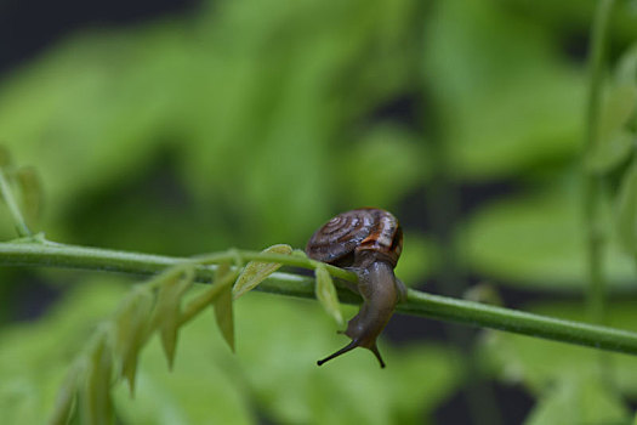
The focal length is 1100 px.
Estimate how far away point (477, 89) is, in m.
0.278
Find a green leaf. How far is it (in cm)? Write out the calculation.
Pixel: (540, 242)
Opposite edges: (467, 231), (631, 259)
Apparent size = sqrt((631 - 467)^2 + (259 - 231)^2) = 166 px
Actual size: about 3.7 cm
Distance from the camera = focal length * actual size / apparent size = 1100 * 3.7 / 166 = 24.5 cm
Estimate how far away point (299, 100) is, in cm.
24.7
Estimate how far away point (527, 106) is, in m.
0.269
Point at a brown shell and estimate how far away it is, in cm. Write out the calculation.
Pixel: (357, 237)
Opposite edges: (306, 247), (402, 231)
Apparent size = sqrt((402 - 306)^2 + (247 - 231)^2) = 97 px
Actual size: about 1.3 cm
Distance from the camera = focal length * actual size / apparent size = 1100 * 1.3 / 97 = 14.7 cm
